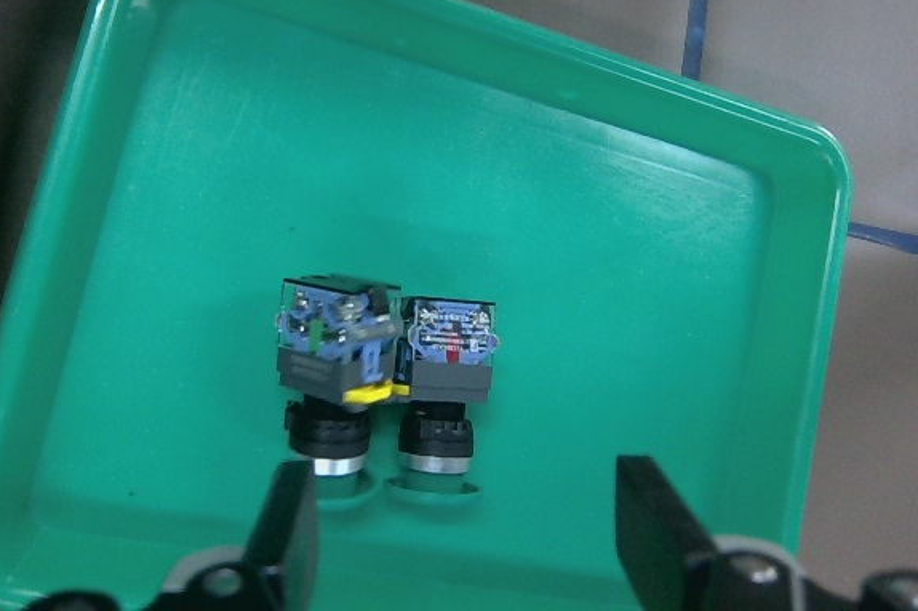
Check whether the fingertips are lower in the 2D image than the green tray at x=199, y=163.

Yes.

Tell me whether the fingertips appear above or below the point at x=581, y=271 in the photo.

Below.

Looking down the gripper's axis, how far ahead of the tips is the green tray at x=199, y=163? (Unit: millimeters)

136 millimeters.

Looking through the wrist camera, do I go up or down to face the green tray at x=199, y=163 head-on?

Up.

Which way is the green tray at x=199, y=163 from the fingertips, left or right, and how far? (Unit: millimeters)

Left by 95 millimeters.

